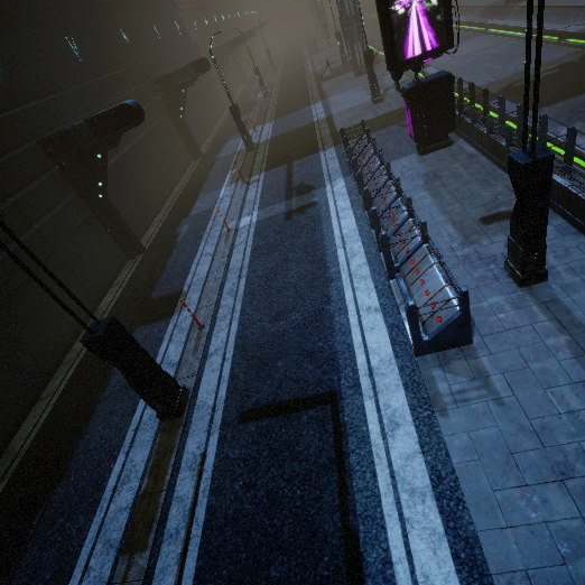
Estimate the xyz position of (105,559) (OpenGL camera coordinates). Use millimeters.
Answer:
(-2952, -4250, -5757)

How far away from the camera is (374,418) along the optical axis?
5857 millimetres

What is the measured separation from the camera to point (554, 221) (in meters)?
7.80

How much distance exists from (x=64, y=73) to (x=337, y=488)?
1803cm

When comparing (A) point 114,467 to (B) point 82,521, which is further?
(A) point 114,467

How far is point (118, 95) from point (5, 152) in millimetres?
8964

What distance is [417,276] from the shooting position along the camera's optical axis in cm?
734

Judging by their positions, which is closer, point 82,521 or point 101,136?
point 82,521

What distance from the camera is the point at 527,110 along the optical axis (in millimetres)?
5216

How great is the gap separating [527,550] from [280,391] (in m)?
4.32

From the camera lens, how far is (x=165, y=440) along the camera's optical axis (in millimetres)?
7101

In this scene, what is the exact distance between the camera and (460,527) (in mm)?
4358

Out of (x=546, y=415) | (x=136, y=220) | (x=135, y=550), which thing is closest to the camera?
(x=546, y=415)

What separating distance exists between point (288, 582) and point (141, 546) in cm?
256

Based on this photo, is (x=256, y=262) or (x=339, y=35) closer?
(x=256, y=262)

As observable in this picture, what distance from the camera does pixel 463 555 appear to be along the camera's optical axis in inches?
163

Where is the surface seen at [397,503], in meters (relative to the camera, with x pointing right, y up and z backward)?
(1.44, -2.88, -4.81)

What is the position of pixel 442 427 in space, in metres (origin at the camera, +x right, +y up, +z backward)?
(2.28, -2.05, -5.35)

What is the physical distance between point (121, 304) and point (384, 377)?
9524 millimetres

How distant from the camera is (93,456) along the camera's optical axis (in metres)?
7.51

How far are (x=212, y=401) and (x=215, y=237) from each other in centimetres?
776

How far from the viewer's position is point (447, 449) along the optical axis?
5080mm

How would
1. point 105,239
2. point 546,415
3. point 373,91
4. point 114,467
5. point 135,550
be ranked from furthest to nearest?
1. point 373,91
2. point 105,239
3. point 114,467
4. point 135,550
5. point 546,415
